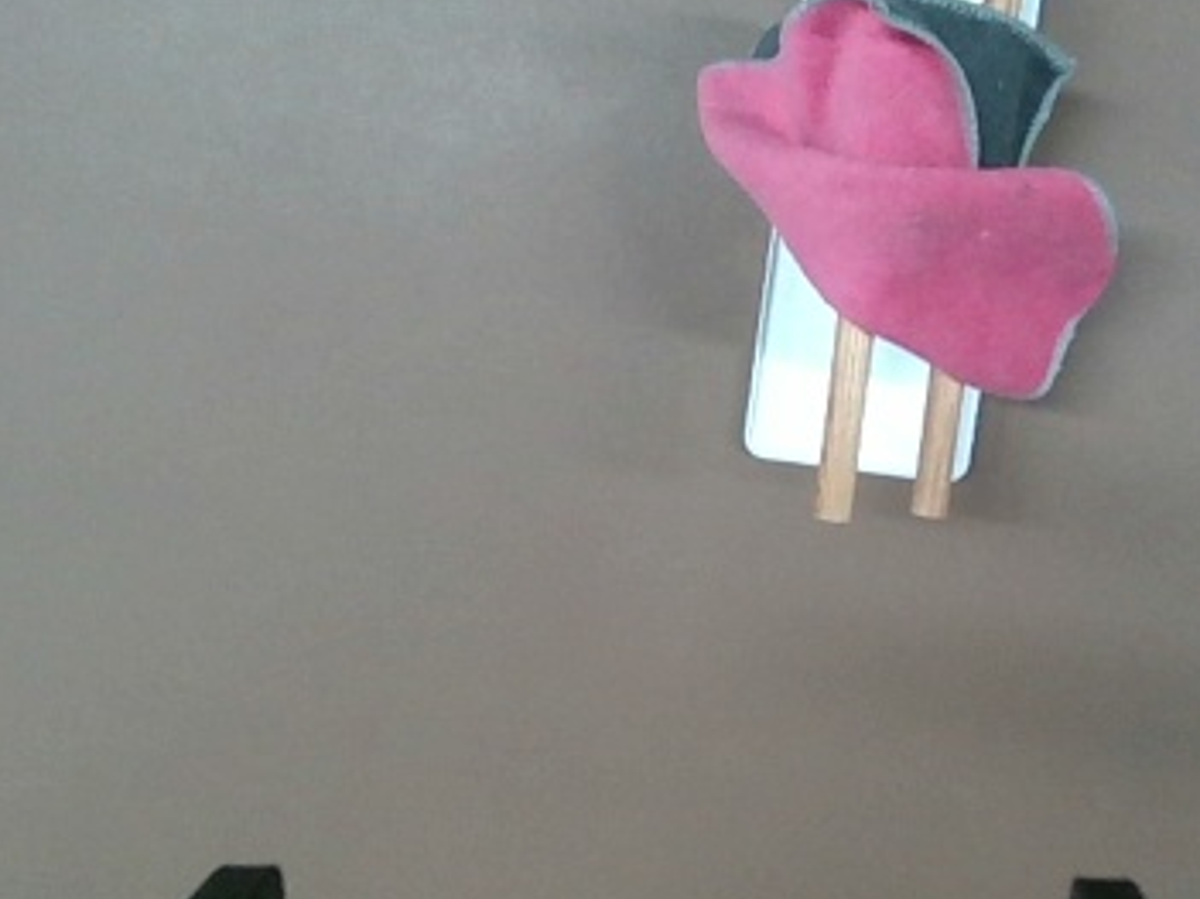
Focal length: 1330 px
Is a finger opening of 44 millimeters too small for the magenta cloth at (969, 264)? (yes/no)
Yes.
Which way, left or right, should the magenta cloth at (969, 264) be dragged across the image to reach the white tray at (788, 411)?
Left.
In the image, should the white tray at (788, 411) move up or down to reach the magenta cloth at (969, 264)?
Up.
